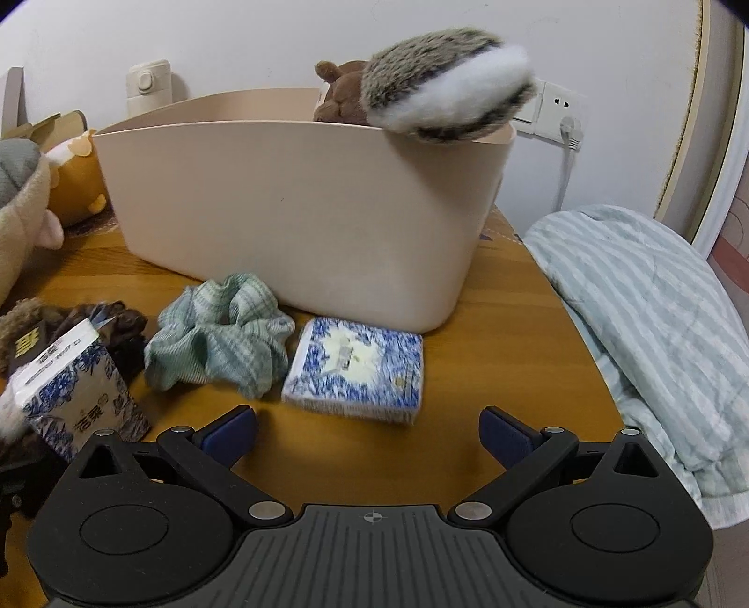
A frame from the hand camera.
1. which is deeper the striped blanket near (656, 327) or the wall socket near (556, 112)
The wall socket, by depth.
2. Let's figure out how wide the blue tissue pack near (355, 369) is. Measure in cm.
Something like 6.5 cm.
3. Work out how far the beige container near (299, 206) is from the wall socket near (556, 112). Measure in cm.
45.9 cm
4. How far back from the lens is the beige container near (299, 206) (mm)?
Roughly 154 mm.
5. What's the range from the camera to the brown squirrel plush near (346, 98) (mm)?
About 138 mm from the camera.
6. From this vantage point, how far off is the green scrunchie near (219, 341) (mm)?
I'd say 135 mm.
